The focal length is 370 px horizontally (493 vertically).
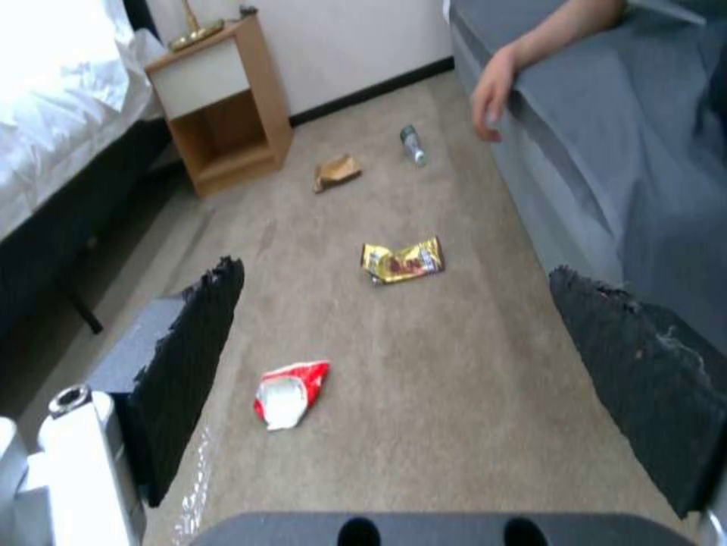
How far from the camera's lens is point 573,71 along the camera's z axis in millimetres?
556

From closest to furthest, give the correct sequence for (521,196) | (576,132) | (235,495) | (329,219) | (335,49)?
(576,132), (235,495), (521,196), (329,219), (335,49)

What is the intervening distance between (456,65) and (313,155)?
2.160 ft

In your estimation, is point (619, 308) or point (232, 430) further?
point (232, 430)

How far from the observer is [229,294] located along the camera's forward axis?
11.2 cm

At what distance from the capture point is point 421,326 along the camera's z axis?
78.8cm

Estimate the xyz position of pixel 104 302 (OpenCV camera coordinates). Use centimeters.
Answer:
(-91.8, 7.3, 128.5)

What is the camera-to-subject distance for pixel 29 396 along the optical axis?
1.054 m

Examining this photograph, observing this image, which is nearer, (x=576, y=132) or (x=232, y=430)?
(x=576, y=132)

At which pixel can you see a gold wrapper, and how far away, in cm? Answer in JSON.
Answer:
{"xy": [403, 261], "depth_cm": 91.5}

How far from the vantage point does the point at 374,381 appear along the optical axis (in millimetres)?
732

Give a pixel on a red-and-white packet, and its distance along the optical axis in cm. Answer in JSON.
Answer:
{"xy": [290, 392], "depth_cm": 73.3}

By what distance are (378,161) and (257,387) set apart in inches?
31.28

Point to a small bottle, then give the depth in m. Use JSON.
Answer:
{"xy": [413, 144], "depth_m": 1.253}

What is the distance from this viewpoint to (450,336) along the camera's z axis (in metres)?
0.747

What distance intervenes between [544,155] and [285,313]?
2.140ft

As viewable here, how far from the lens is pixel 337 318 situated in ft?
2.888

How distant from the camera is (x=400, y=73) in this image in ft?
5.824

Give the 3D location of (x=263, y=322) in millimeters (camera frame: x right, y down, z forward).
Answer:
(-263, 94, 956)

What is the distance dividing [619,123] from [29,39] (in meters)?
1.535
